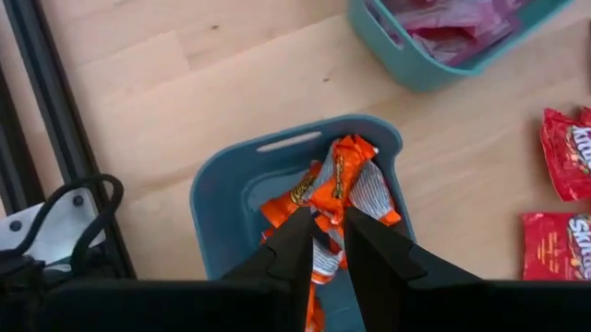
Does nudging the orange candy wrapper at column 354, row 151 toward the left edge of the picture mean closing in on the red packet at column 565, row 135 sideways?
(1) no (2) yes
(1) no
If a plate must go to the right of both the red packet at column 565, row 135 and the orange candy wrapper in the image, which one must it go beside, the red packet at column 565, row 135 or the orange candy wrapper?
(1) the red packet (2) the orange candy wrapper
(1) the red packet
